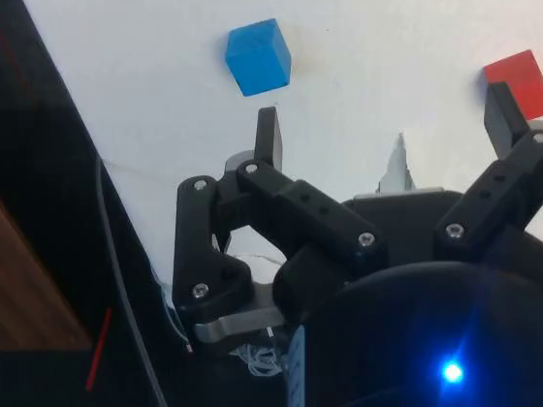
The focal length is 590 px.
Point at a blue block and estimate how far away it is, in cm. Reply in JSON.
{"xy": [257, 57], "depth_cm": 56.3}
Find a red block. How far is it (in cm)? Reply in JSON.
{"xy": [518, 70], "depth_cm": 58.6}
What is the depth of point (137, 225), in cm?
83.2
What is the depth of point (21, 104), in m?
1.66
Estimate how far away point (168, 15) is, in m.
0.59
